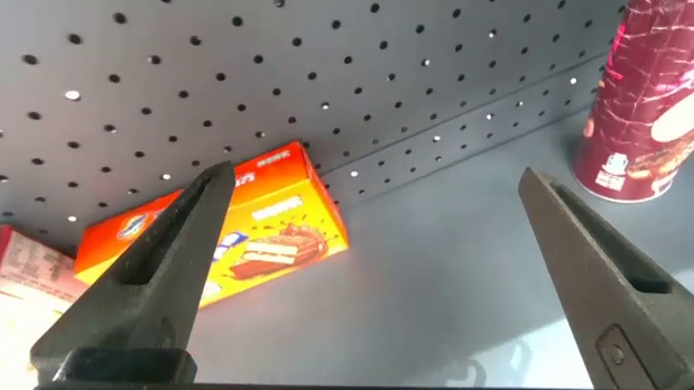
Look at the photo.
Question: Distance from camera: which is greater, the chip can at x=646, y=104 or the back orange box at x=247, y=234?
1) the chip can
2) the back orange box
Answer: 2

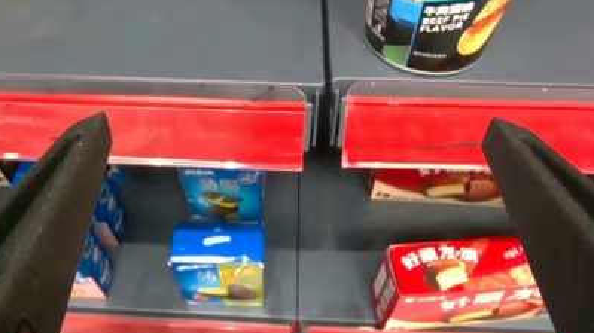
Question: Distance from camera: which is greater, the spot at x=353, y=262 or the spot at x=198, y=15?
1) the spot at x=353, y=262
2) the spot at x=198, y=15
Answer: 1

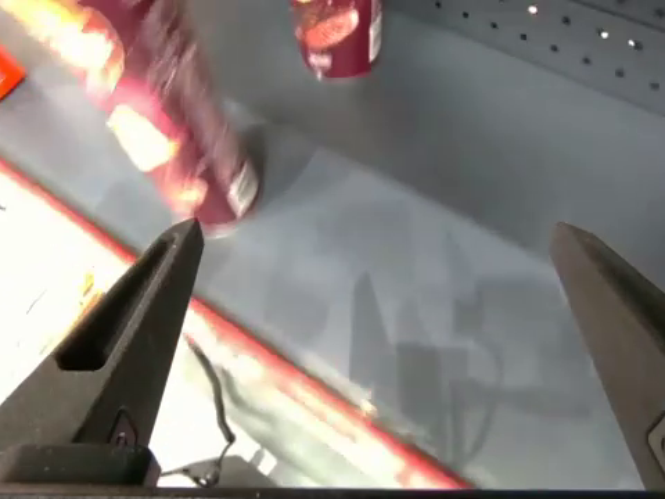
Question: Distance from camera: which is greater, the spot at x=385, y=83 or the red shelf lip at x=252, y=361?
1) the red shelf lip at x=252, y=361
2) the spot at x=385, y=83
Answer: 2

